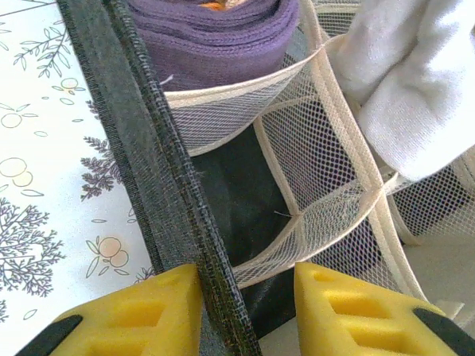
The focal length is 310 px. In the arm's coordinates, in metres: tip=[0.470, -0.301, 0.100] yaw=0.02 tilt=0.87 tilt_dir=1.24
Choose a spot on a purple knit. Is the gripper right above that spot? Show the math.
Purple knit: at (203, 46)
Spot straight below the gripper: (191, 278)
Offset right in the picture ≈ -0.019 m, ignoring height (the point only appears right of the landing spot because of the viewpoint)
Offset up in the picture ≈ 0.074 m
Picture right, in the arm's axes = (cos(yaw), sin(yaw)) = (cos(0.02), sin(0.02)) = (1.000, 0.020)
Picture up, in the arm's axes = (-sin(yaw), cos(yaw)) = (-0.020, 1.000)
Move = offset right × picture right + offset up × picture up = -0.019 × (1.000, 0.020) + 0.074 × (-0.020, 1.000) = (-0.020, 0.074) m
New position = tip + move = (0.470, -0.301) + (-0.020, 0.074) = (0.450, -0.227) m
Distance to move = √((-0.020)² + 0.074²) = 0.077 m
Lined up (within 0.02 m)? 0.077 ≥ 0.02, so no
